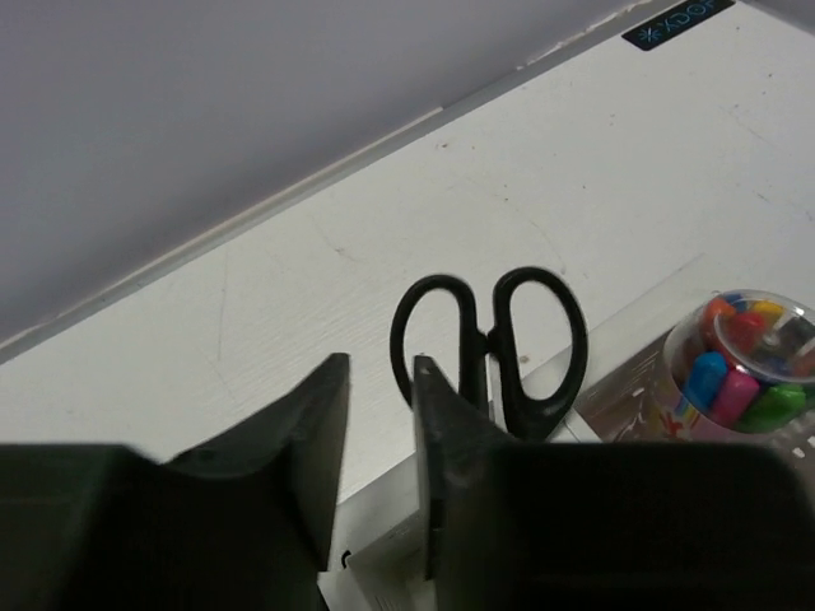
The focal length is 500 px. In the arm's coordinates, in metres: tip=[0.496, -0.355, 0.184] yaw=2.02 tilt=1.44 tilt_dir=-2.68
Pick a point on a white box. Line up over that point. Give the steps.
White box: at (382, 554)
Going straight down, the gripper lands at: (425, 491)
Error right in the picture ≈ -0.006 m
Error up in the picture ≈ -0.046 m
Picture right, in the arm's axes = (cos(yaw), sin(yaw)) = (cos(2.02), sin(2.02)) = (-0.434, 0.901)
Picture up, in the arm's axes = (-sin(yaw), cos(yaw)) = (-0.901, -0.434)
Move = error right · picture right + error up · picture up = -0.006 · (-0.434, 0.901) + (-0.046) · (-0.901, -0.434) = (0.044, 0.015) m
Goal = tip + move = (0.496, -0.355) + (0.044, 0.015) = (0.540, -0.340) m
Length of the move = √(0.044² + 0.015²) = 0.046 m
Already lined up (within 0.02 m)? 0.046 ≥ 0.02, so no
